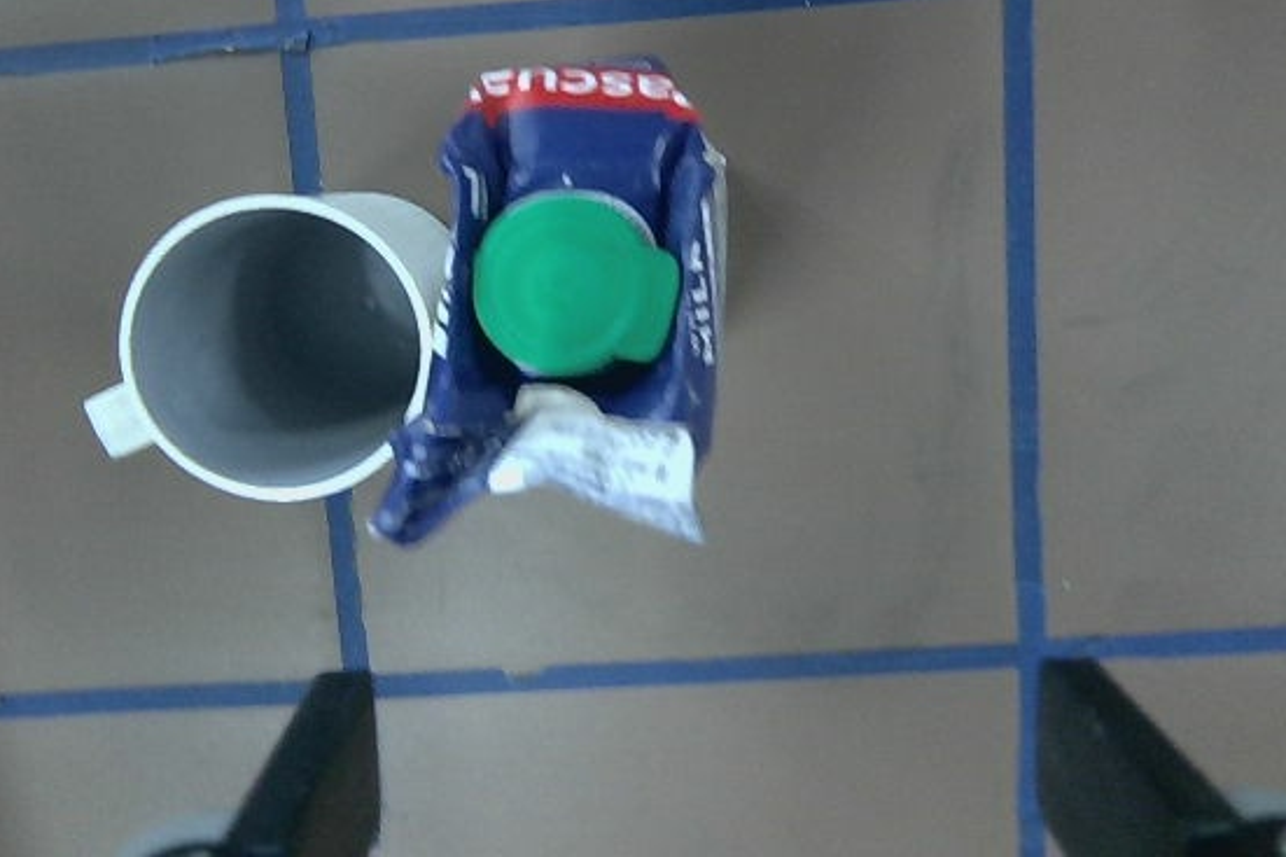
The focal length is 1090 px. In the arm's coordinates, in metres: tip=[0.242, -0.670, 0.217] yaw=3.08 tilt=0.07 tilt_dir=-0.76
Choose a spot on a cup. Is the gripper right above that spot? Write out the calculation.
Cup: at (274, 344)
Where the gripper would land: (687, 417)
Offset right in the picture ≈ -0.141 m
Offset up in the picture ≈ 0.029 m
Picture right, in the arm's axes = (cos(yaw), sin(yaw)) = (cos(3.08), sin(3.08)) = (-0.998, 0.062)
Picture up, in the arm's axes = (-sin(yaw), cos(yaw)) = (-0.062, -0.998)
Move = offset right × picture right + offset up × picture up = -0.141 × (-0.998, 0.062) + 0.029 × (-0.062, -0.998) = (0.139, -0.038) m
New position = tip + move = (0.242, -0.670) + (0.139, -0.038) = (0.381, -0.708) m
Distance to move = √(0.139² + (-0.038)²) = 0.144 m
Lined up (within 0.02 m)? 0.144 ≥ 0.02, so no
